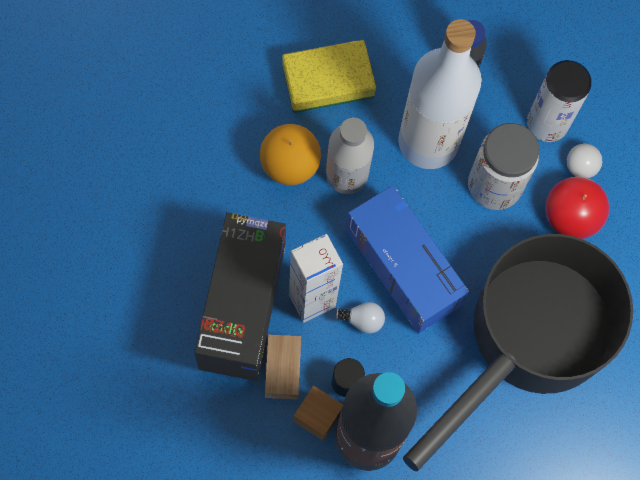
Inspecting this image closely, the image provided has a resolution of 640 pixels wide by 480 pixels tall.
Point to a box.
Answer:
(241, 296)

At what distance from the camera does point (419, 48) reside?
67.14 inches

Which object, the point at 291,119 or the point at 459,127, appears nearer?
the point at 459,127

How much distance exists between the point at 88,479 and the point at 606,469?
59.6cm

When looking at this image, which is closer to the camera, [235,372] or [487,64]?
[235,372]

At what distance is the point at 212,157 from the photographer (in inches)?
65.06

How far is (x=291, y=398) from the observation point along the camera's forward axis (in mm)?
1562

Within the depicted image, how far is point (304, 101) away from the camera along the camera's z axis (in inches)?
64.80

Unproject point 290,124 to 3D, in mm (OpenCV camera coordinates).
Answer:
(-35, -139, 1614)

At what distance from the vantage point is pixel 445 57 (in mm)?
1416

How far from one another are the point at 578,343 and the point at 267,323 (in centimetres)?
37.1

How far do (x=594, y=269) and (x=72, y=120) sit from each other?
0.660 meters

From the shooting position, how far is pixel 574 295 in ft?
5.284

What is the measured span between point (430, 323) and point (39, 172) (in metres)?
0.509

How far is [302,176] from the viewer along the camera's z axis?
1600 millimetres

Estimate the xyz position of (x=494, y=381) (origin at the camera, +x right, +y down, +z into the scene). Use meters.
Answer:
(0.192, 0.156, 1.479)

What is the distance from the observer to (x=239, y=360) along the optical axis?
1.484m

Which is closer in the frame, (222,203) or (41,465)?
(41,465)
